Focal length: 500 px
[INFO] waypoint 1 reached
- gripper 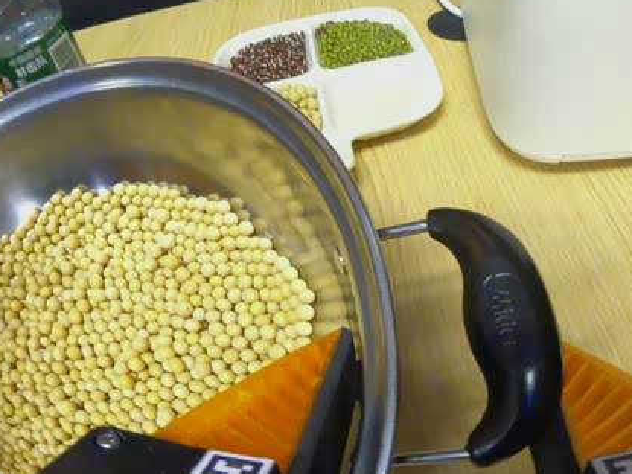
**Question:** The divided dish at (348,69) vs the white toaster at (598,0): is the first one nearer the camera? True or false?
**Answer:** False.

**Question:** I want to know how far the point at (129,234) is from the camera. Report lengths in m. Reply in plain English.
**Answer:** About 0.230 m from the camera.

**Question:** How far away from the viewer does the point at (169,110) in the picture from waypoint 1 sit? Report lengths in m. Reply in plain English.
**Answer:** 0.203 m, roughly.

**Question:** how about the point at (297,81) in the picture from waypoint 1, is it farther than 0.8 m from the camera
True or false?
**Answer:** False.

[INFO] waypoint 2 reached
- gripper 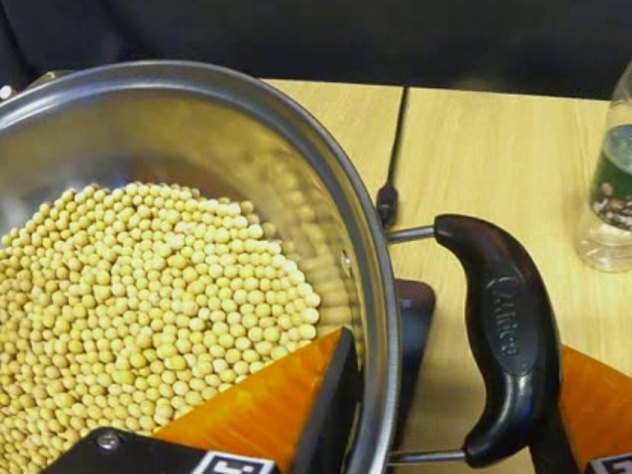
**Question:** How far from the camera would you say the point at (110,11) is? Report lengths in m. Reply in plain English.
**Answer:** 0.731 m from the camera.

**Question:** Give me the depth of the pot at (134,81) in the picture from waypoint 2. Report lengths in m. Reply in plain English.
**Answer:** The depth is 0.207 m.

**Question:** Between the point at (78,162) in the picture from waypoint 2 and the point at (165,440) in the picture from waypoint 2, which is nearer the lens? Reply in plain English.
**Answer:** It looks like the point at (165,440) in the picture from waypoint 2 is nearer.

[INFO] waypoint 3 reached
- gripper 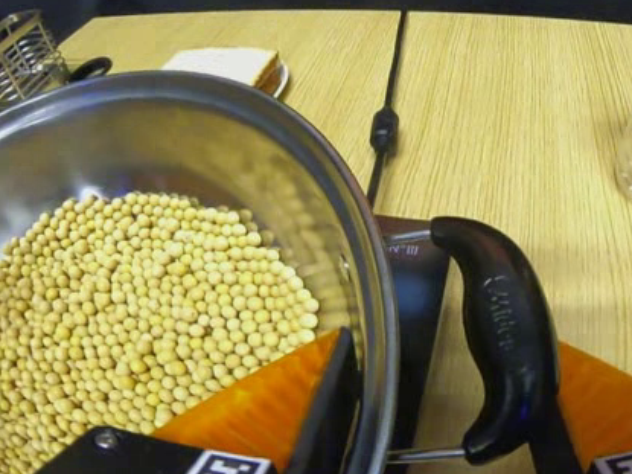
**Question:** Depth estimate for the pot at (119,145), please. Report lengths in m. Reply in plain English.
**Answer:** About 0.235 m.

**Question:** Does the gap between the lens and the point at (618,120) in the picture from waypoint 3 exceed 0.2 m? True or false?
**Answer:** True.

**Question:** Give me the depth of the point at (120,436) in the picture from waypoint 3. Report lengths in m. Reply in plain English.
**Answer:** I'd say 0.083 m.

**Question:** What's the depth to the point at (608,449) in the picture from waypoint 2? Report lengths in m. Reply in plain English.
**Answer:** Around 0.077 m.

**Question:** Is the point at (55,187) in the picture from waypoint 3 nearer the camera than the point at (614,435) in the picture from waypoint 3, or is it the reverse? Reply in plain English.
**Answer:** The point at (614,435) in the picture from waypoint 3 is nearer.

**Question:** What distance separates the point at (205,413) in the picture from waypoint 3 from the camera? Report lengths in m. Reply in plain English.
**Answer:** Its depth is about 0.105 m.

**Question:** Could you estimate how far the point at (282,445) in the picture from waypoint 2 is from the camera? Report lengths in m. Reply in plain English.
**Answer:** Depth: 0.095 m.

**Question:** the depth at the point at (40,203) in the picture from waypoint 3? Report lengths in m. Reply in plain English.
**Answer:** About 0.250 m from the camera.

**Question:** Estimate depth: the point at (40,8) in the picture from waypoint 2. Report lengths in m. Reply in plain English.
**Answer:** I'd say 0.719 m.

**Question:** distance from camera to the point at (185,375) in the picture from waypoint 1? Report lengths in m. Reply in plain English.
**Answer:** I'd say 0.190 m.

